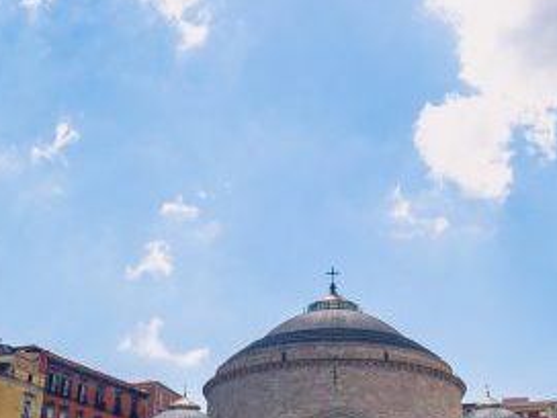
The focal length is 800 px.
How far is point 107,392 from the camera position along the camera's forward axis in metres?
65.0

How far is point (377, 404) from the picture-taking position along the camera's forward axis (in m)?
54.8

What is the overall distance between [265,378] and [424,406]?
12.0 m

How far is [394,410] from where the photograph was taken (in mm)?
55132

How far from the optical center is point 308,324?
203 feet

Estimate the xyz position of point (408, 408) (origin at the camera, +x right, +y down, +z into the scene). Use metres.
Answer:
(9.51, 14.66, 55.75)

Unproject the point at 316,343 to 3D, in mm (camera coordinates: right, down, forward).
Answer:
(2962, 10257, 58551)

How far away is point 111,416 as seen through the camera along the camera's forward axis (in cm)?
6433

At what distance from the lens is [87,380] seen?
63.1 metres

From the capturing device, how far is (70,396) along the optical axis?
198 feet

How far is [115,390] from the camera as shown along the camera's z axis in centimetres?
6614

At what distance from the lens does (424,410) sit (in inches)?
2226

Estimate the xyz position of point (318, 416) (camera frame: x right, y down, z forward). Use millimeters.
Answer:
(2379, 12128, 44656)
